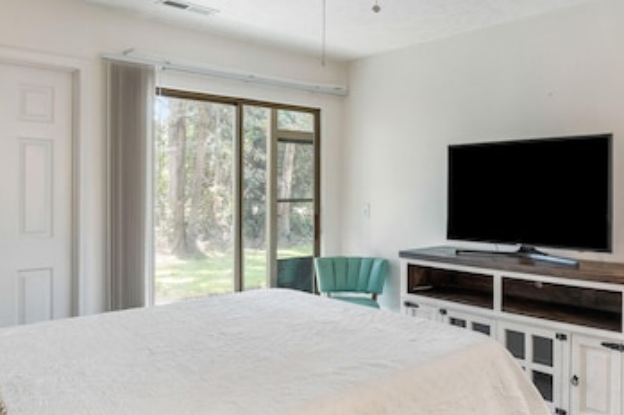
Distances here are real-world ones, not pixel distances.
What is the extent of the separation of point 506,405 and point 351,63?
3517 mm

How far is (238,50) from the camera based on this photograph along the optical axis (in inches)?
164

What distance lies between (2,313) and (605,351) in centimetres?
333

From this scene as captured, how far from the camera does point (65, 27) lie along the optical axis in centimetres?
348

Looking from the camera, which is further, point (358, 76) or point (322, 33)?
point (358, 76)

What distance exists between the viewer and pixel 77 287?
359 centimetres

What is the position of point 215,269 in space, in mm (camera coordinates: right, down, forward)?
(-689, 457, 4193)

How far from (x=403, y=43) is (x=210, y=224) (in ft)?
6.61

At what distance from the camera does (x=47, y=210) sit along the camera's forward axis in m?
3.55

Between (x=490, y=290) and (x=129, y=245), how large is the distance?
2.35m

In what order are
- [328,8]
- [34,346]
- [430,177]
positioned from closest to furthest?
[34,346]
[328,8]
[430,177]

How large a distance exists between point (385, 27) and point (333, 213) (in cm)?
175

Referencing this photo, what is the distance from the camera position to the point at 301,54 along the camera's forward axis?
4480 mm

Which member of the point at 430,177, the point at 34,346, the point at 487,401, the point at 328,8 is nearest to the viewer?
the point at 487,401

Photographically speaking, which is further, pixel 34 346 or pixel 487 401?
pixel 34 346

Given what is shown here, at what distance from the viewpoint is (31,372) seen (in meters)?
1.88

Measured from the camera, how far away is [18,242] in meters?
3.46

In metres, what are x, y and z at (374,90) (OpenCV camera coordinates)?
(0.55, -1.00, 4.49)

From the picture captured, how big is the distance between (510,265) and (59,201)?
2744mm

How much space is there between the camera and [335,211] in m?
4.81

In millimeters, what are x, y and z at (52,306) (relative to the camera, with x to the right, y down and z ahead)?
(-1528, 595, 3561)

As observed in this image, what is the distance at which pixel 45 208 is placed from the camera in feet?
11.6

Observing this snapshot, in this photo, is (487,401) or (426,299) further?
(426,299)
